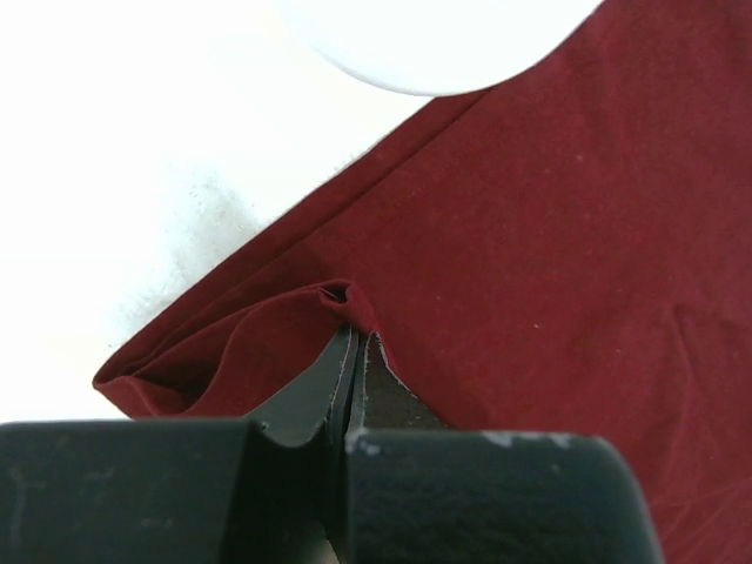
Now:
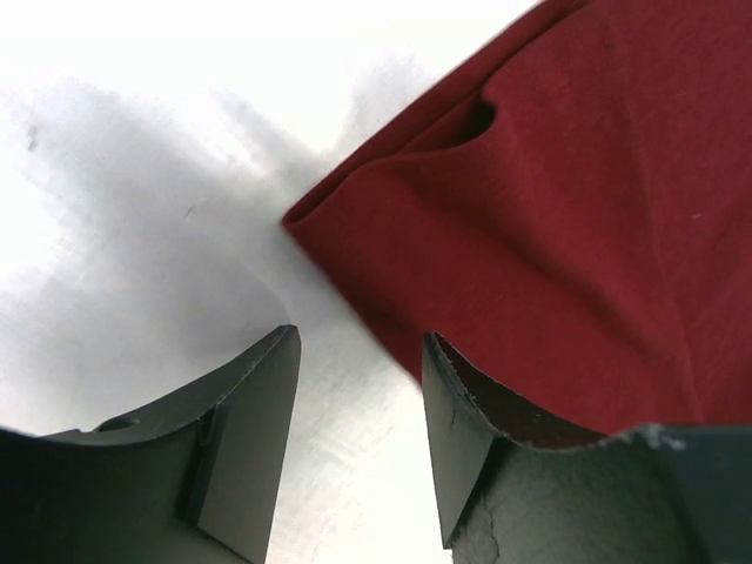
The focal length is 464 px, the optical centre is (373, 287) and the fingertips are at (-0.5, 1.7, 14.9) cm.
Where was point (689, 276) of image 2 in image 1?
[544, 374]
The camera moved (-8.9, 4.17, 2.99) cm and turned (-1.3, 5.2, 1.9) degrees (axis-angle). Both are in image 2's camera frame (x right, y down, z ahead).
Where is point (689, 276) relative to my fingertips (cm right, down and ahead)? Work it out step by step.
Match in image 1: (544, 374)
Lens distortion: small
Without the rotation = (544, 374) rotated by (1.3, -5.2, -1.9) degrees = (500, 356)
Parallax in x = 500 - 689 = -189 px
Pixels from centre = 500 - 373 = 127 px
Depth = (focal length · move right - pixels from centre · move ahead) / parallax = (464 · (-8.9) - 127 · 2.99) / (-189) = (-4129.6 - 379.73) / (-189) = -4509.33 / (-189) = 23.9 cm
Right of the camera ≈ 16.5 cm
Down from the camera ≈ -0.6 cm
From the fingertips = (right, down, depth) - fingertips = (16.5, -0.6, 23.9) - (-0.5, 1.7, 14.9) = (17.0, -2.3, 9.0) cm
If I closed now, would that point be between the fingertips? no
